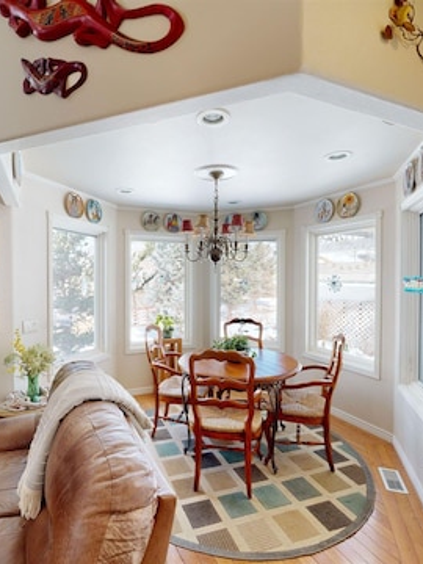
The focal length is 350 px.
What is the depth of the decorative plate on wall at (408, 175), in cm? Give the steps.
Edges: (409, 161), (410, 195)
True size ≈ 26.6 cm
Apparent size = √((410 - 409)² + (195 - 161)²) = 34 px
Depth = focal length · true size / apparent size = 350 · 26.6 / 34 = 273.8 cm
